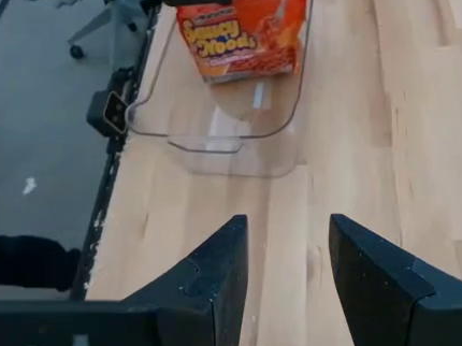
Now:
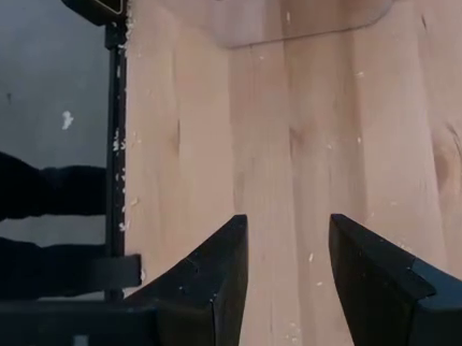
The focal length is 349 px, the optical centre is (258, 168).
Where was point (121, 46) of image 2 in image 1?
[118, 153]
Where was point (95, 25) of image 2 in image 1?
[102, 135]
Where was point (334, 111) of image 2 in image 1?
[252, 225]
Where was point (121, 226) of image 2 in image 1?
[86, 284]
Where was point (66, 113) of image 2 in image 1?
[30, 179]
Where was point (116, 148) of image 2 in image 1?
[96, 225]
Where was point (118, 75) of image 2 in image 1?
[110, 173]
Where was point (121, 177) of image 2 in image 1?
[95, 247]
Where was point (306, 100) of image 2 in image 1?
hidden
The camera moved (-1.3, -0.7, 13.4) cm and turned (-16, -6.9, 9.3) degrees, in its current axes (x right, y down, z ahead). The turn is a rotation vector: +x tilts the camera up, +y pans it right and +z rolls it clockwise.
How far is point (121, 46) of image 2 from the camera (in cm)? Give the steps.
Same point in image 1: (118, 153)
Lens distortion: small
Corrected for the turn = (118, 153) rotated by (16, 6.9, -9.3) degrees = (151, 75)
Shift in x = 151 − 121 = 30 px
Pixels from centre = 151 − 258 = -107 px
Depth = (focal length × move right − pixels from centre × move ahead) / shift = (349 × (-1.3) − (-107) × 13.4) / 30 = (-453.7 − (-1433.8)) / 30 = 980.1 / 30 = 32.7 cm
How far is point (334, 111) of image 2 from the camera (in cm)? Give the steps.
Same point in image 1: (252, 225)
Lens distortion: small
Corrected for the turn = (252, 225) rotated by (16, 6.9, -9.3) degrees = (296, 124)
Shift in x = 296 − 334 = -38 px
Pixels from centre = 296 − 258 = 38 px
Depth = (focal length × move right − pixels from centre × move ahead) / shift = (349 × (-1.3) − 38 × 13.4) / (-38) = (-453.7 − 509.2) / (-38) = -962.9 / (-38) = 25.3 cm
